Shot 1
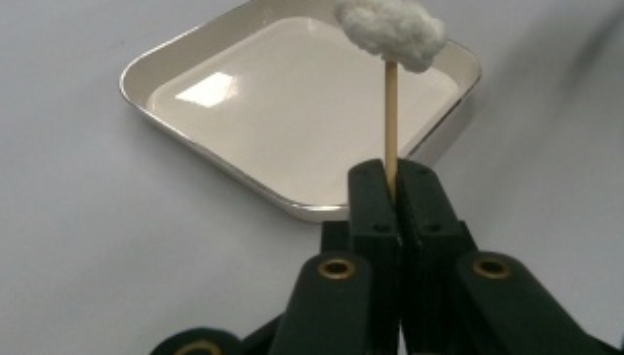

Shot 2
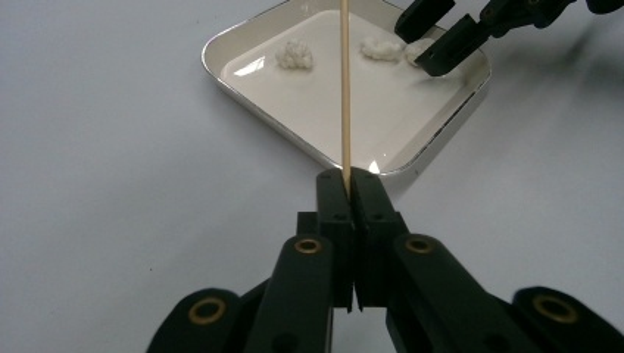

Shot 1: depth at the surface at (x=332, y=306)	63 millimeters
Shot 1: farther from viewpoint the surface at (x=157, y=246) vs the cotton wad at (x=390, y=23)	The surface at (x=157, y=246)
